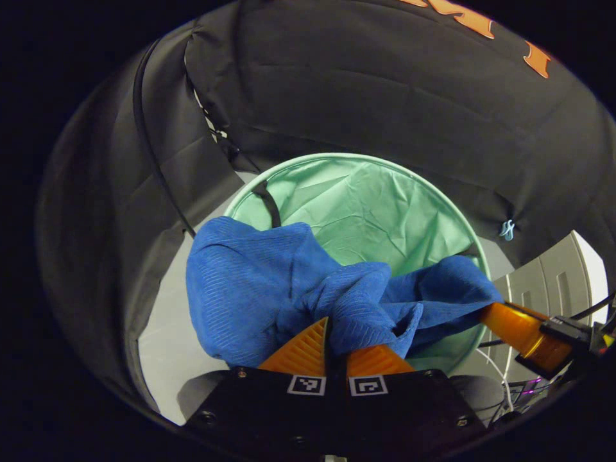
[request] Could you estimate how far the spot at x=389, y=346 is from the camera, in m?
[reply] 0.098 metres
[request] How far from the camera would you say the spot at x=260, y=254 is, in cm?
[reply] 17.6 centimetres
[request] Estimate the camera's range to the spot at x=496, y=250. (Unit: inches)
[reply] 29.6 inches
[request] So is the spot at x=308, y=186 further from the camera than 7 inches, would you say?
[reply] yep
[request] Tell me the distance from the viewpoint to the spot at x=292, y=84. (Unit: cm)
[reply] 50.9 centimetres
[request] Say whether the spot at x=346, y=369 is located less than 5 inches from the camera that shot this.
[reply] yep
